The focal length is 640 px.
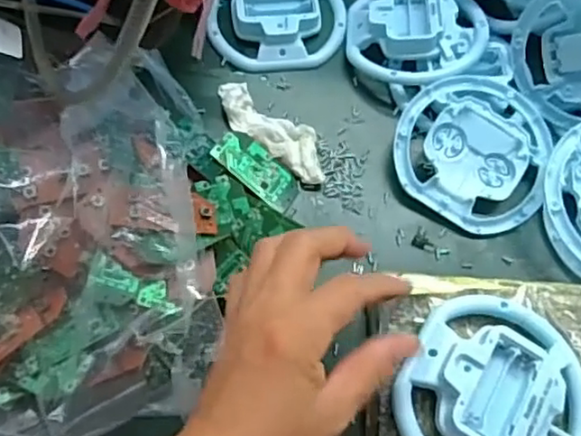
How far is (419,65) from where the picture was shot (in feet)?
1.499

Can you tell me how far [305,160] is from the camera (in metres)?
0.423

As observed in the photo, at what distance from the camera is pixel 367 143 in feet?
1.448

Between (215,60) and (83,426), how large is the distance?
0.829ft

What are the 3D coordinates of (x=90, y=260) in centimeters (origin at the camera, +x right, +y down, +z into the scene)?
(-11.1, 2.3, 36.2)

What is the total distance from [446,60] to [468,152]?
0.220 ft

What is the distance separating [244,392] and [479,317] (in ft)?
0.500

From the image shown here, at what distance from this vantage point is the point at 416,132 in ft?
1.448

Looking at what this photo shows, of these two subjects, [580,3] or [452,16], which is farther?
[452,16]

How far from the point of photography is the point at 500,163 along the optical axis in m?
0.428

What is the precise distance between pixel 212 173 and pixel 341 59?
13.9 cm

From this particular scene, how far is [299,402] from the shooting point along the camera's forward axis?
0.943 ft

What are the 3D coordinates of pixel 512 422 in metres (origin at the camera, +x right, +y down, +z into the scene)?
(0.111, 0.101, 0.330)

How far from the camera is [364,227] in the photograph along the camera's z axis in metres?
0.416

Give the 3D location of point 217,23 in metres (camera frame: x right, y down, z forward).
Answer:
(-0.054, -0.145, 0.470)

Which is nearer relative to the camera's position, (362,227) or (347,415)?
(347,415)

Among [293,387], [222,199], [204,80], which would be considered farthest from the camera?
[204,80]

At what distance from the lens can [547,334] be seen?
36.4 cm

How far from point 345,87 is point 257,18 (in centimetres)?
8.1

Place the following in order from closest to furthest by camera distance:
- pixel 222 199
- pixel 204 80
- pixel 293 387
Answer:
pixel 293 387 → pixel 222 199 → pixel 204 80

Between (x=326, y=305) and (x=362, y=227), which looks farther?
(x=362, y=227)

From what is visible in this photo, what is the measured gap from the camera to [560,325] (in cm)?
37.6

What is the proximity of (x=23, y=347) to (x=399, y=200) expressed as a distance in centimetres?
24.1
